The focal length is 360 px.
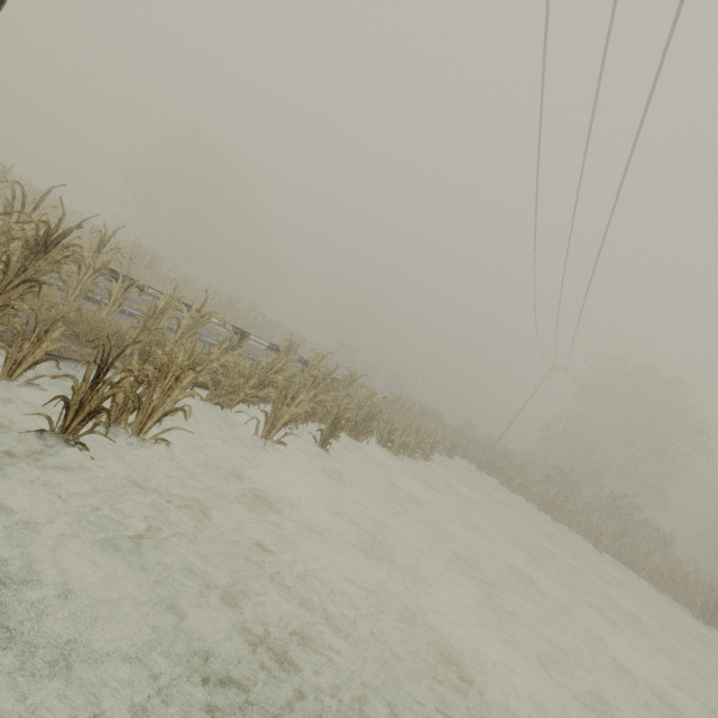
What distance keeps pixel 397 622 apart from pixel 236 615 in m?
2.45

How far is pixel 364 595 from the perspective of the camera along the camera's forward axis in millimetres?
4996

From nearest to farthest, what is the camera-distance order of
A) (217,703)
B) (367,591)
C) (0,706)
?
1. (0,706)
2. (217,703)
3. (367,591)

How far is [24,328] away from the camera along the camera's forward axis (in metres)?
4.14

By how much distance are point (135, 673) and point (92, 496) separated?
6.54ft

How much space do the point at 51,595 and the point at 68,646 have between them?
45 centimetres

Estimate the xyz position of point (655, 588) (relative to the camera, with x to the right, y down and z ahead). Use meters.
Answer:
(14.31, 11.06, 17.31)

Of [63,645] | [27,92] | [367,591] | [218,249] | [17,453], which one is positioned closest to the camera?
[63,645]

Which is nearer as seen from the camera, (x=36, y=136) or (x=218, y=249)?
(x=218, y=249)

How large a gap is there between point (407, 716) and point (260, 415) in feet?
22.7

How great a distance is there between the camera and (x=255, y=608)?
3.67m

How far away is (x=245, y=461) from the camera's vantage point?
6.98 meters

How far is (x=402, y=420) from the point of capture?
2053 centimetres

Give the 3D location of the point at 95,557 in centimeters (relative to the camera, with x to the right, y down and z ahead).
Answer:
(-234, 176, 319)

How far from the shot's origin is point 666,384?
34062 mm

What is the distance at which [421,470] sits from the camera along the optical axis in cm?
1616

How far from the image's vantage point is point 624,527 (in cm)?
1989

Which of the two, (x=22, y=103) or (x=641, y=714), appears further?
(x=22, y=103)

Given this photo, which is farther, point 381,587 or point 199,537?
point 381,587

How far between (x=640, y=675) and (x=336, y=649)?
8.19 m
